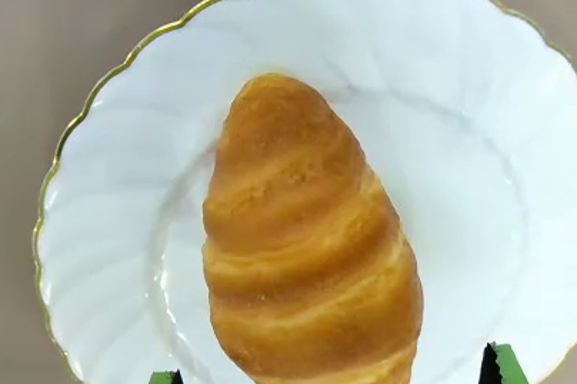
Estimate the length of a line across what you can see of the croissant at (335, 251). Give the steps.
Physical span ≈ 6.4 cm
Opposite edges: (203, 251), (412, 251)
Span in pixels = 412 - 203 = 209 px
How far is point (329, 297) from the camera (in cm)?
14.3
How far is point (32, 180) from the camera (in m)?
0.164
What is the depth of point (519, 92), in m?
0.155
